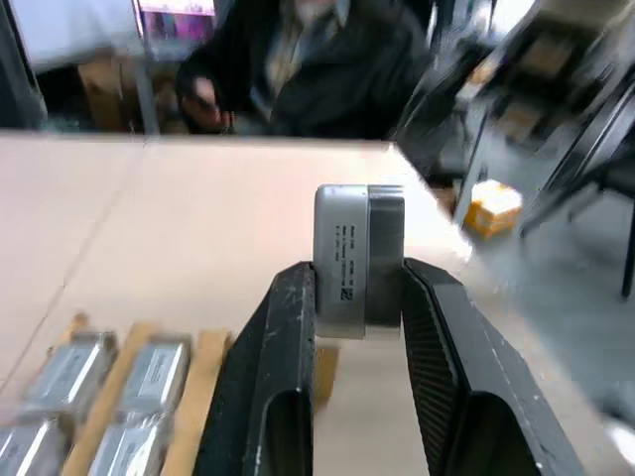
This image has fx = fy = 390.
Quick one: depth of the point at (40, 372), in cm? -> 20.1
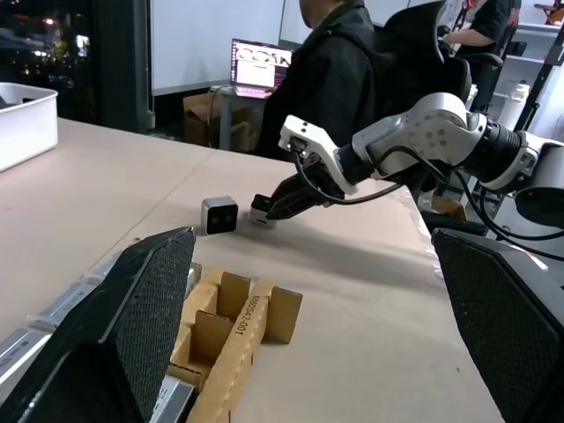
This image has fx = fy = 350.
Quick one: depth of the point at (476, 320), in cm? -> 8.0
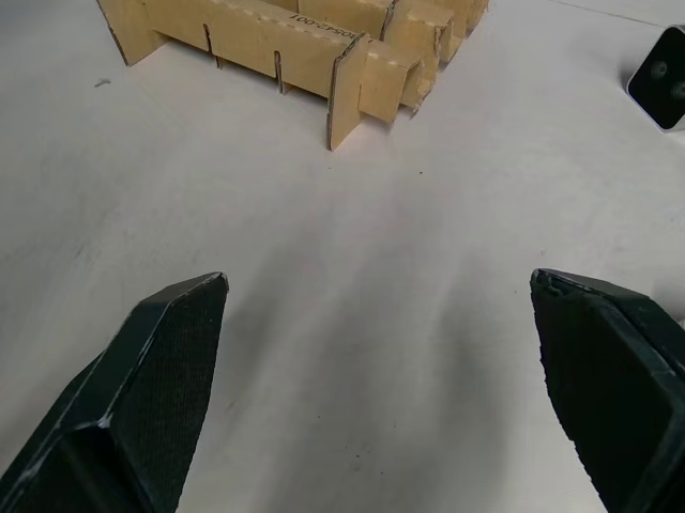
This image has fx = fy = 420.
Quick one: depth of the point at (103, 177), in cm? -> 17.9
